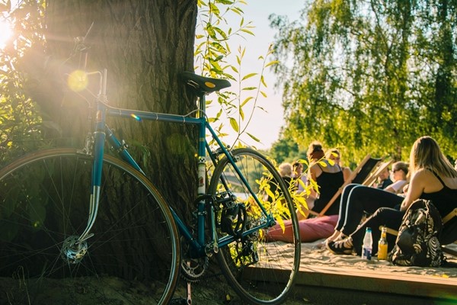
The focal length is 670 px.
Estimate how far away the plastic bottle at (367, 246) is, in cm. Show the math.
Opposite edges: (368, 227), (366, 259)
True size ≈ 30.3 cm
Apparent size = √((368 - 366)² + (259 - 227)²) = 32 px
Depth = focal length · true size / apparent size = 670 · 30.3 / 32 = 634.4 cm
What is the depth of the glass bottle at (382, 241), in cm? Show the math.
Opposite edges: (384, 227), (381, 260)
True size ≈ 31.2 cm
Apparent size = √((384 - 381)² + (260 - 227)²) = 33 px
Depth = focal length · true size / apparent size = 670 · 31.2 / 33 = 633.5 cm
